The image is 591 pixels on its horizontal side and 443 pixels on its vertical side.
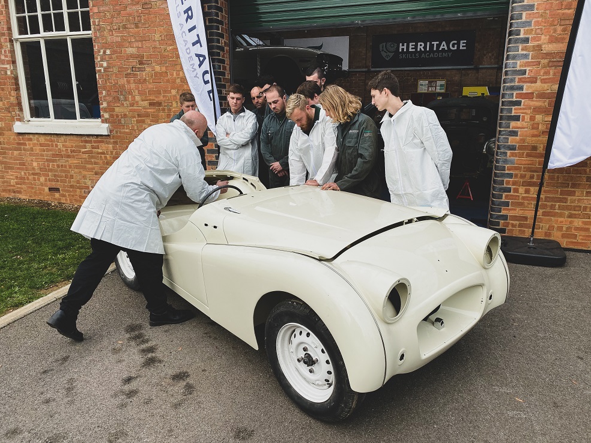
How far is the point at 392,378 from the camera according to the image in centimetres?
291

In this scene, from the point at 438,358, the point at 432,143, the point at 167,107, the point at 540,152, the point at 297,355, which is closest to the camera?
the point at 297,355

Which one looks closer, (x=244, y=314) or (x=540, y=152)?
(x=244, y=314)

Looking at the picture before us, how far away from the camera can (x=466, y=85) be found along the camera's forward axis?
14395 mm

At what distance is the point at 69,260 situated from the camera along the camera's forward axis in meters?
5.26

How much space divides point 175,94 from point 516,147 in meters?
4.78

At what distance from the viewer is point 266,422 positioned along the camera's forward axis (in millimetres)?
2547

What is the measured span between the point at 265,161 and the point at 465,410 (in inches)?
144

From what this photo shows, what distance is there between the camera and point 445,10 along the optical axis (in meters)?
5.58

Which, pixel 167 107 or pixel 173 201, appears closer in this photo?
pixel 173 201

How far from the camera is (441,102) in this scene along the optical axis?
27.1 feet

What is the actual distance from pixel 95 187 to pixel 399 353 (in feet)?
8.70

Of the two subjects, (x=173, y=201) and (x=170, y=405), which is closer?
(x=170, y=405)

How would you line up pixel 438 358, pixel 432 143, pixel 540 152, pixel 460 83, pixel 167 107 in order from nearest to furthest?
1. pixel 438 358
2. pixel 432 143
3. pixel 540 152
4. pixel 167 107
5. pixel 460 83

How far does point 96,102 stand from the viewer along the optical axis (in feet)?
25.1

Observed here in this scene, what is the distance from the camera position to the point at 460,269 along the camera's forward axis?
106 inches

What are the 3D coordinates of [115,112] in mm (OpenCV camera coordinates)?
(-2910, -1763, 7264)

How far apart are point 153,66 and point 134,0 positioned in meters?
0.97

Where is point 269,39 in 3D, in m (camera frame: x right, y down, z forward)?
(-0.55, -3.94, 9.71)

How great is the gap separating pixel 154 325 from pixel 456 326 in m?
2.36

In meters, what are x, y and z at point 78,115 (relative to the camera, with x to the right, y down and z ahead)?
(-3.77, -1.85, 7.82)

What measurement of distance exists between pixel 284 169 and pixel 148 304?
7.70 ft

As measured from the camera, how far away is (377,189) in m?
4.40
